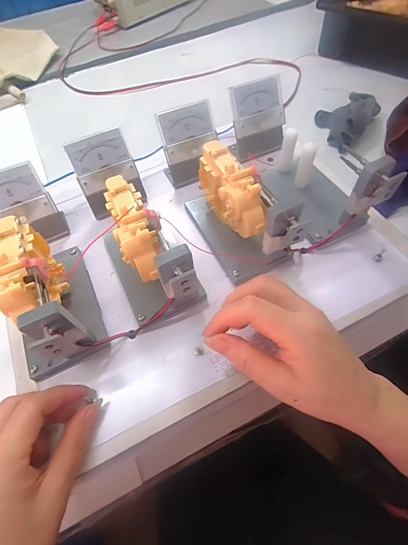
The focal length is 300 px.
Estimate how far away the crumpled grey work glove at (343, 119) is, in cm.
49.9
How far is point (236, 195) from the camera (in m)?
0.26
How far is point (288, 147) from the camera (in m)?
0.33
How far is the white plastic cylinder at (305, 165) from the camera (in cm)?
32.6
